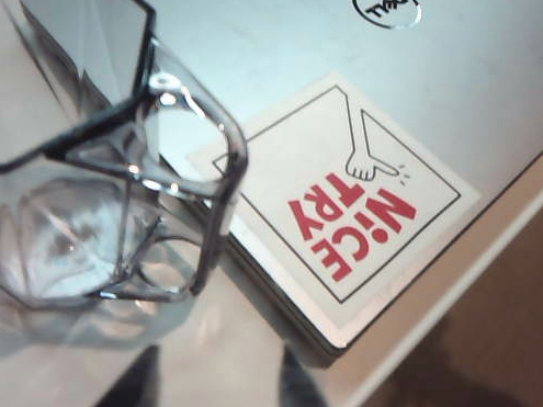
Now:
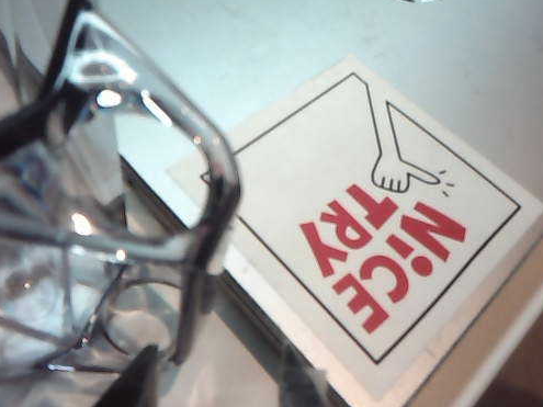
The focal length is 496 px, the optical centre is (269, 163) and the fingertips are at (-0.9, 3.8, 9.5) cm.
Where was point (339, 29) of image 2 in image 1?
[326, 49]
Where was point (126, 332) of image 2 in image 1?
[153, 279]
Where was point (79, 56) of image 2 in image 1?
[151, 72]
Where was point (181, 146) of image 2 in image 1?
[199, 138]
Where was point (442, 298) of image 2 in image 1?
[393, 260]
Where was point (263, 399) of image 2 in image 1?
[255, 332]
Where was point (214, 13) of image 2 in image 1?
[226, 33]
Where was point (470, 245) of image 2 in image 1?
[418, 222]
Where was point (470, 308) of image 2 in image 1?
[414, 268]
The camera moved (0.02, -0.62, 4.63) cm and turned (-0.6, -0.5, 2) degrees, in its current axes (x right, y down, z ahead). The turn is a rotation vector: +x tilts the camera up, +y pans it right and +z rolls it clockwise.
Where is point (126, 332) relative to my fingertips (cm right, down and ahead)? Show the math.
In image 1: (153, 279)
Lens distortion: small
Corrected for the turn = (153, 279) rotated by (0.6, 0.5, -2) degrees = (162, 277)
Shift in y = 277 - 332 = -55 px
Pixels from centre = 277 - 163 = 114 px
Depth = (focal length * move down - pixels from centre * move ahead) / shift = (496 * (-0.62) - 114 * 4.63) / (-55) = (-307.52 - 527.82) / (-55) = -835.34 / (-55) = 15.2 cm
Right of the camera = (x - centre x) * depth / focal length = (126 - 269) * 15.2 / 496 = -4.4 cm
Down from the camera = (y - centre y) * depth / focal length = (332 - 163) * 15.2 / 496 = 5.2 cm
Offset = (right, down, depth) - fingertips = (-4.4, 5.2, 15.2) - (-0.9, 3.8, 9.5) = (-3.5, 1.4, 5.7) cm
Would closing now pinch that exact spot? no
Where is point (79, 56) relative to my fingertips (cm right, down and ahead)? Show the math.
In image 1: (151, 72)
Lens distortion: small
Corrected for the turn = (151, 72) rotated by (0.6, 0.5, -2) degrees = (152, 71)
Shift in x = 152 - 79 = 73 px
Pixels from centre = 152 - 269 = -117 px
Depth = (focal length * move right - pixels from centre * move ahead) / shift = (496 * 0.02 - (-117) * 4.63) / 73 = (9.92 - (-541.71)) / 73 = 551.63 / 73 = 7.6 cm
Right of the camera = (x - centre x) * depth / focal length = (79 - 269) * 7.6 / 496 = -2.9 cm
Down from the camera = (y - centre y) * depth / focal length = (56 - 163) * 7.6 / 496 = -1.6 cm
Offset = (right, down, depth) - fingertips = (-2.9, -1.6, 7.6) - (-0.9, 3.8, 9.5) = (-2.0, -5.4, -1.9) cm
Would closing now pinch that exact spot? no
